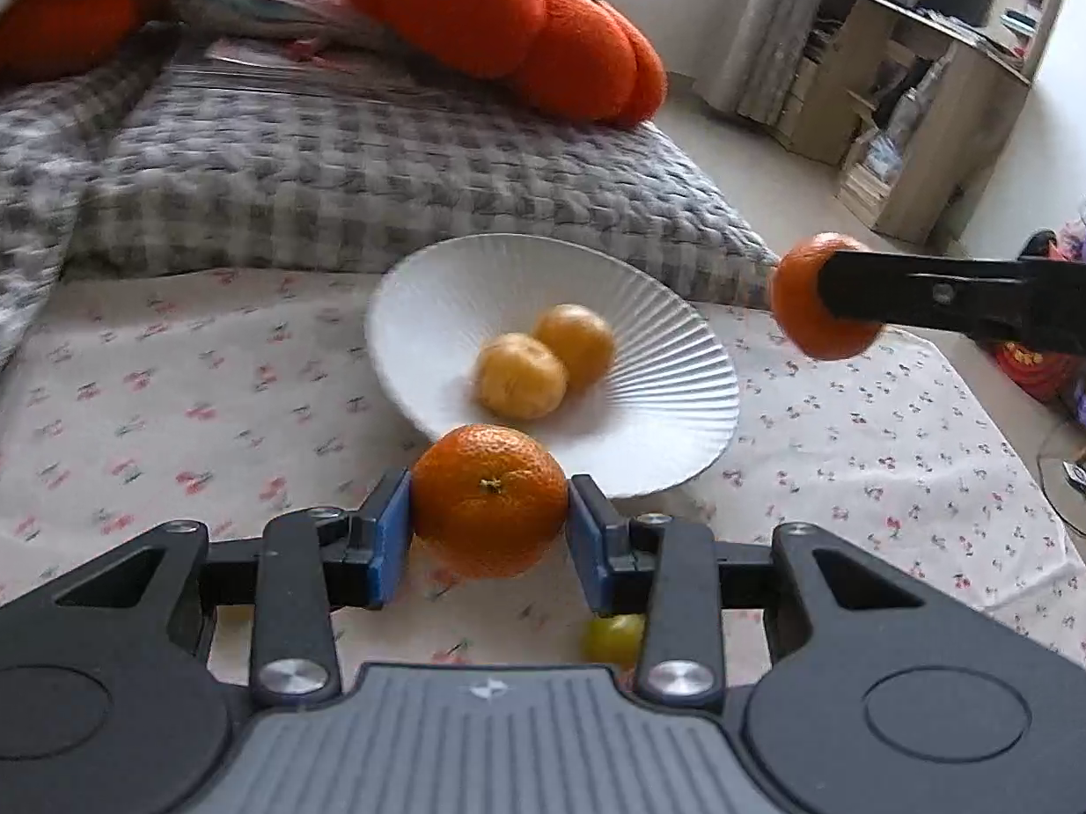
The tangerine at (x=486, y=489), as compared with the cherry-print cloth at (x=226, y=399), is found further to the right in the image.
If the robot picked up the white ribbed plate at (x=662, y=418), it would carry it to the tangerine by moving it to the left in the frame.
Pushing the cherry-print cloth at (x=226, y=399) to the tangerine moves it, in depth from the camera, closer
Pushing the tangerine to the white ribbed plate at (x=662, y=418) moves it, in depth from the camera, farther
